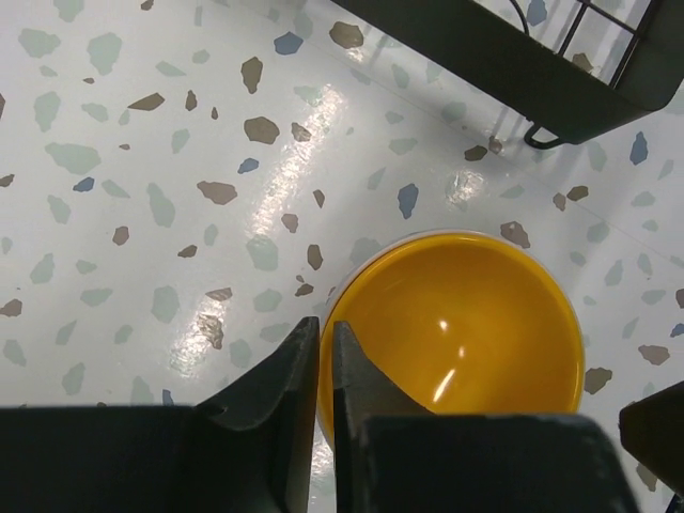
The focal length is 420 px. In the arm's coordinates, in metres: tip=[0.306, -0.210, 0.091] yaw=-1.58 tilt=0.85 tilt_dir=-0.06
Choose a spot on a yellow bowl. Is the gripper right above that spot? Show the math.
Yellow bowl: pixel (466, 323)
Spot straight below the gripper: (322, 305)
Offset right in the image: about 0.063 m
Offset up in the image: about -0.002 m
Image right, in the arm's axes = (cos(yaw), sin(yaw)) = (cos(-1.58), sin(-1.58)) = (-0.009, -1.000)
Image up, in the arm's axes = (-sin(yaw), cos(yaw)) = (1.000, -0.009)
Move = offset right * image right + offset up * image up = 0.063 * (-0.009, -1.000) + (-0.002) * (1.000, -0.009) = (-0.003, -0.063) m
Target = tip + move = (0.306, -0.210) + (-0.003, -0.063) = (0.303, -0.273) m
Distance to move = sqrt((-0.003)^2 + (-0.063)^2) = 0.063 m
Lined up (within 0.02 m)? 0.063 >= 0.02, so no
